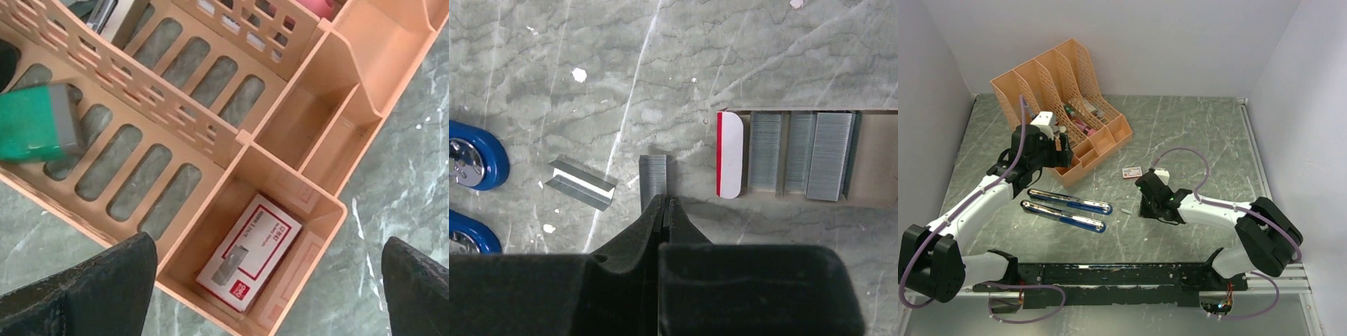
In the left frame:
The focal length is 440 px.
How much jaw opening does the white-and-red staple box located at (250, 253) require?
about 3.7 cm

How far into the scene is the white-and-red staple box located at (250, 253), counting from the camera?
about 28.4 cm

